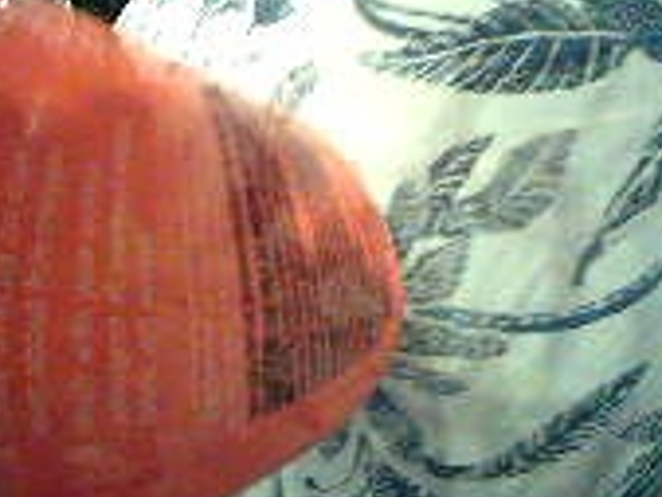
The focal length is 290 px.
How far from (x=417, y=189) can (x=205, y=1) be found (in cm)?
20.0

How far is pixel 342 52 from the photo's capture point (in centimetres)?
9.5

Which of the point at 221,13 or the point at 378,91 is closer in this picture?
the point at 378,91

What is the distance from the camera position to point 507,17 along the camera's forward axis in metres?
0.066

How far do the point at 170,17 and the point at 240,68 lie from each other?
146 mm

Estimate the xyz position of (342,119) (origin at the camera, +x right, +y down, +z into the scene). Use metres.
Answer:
(0.005, -0.044, 0.097)

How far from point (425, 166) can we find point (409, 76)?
0.030 metres

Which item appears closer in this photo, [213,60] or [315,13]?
[315,13]

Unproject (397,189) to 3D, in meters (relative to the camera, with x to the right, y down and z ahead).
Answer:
(0.020, -0.017, 0.089)

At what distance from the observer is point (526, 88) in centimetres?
6.8

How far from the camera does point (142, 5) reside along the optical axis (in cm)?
21.8

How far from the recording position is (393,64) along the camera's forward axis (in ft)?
0.283

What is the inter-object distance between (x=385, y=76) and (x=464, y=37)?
2.9cm

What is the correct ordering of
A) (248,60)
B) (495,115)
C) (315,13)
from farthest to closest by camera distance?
(248,60)
(315,13)
(495,115)

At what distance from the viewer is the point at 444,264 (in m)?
0.083

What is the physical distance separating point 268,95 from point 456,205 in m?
0.089

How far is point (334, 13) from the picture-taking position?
0.095 meters

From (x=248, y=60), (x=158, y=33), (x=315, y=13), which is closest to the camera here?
(x=315, y=13)

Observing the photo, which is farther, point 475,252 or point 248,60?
point 248,60

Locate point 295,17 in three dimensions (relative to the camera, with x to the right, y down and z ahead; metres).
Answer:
(-0.012, -0.103, 0.105)

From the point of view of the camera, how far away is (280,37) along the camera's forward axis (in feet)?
0.363

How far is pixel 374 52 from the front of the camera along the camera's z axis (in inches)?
3.51
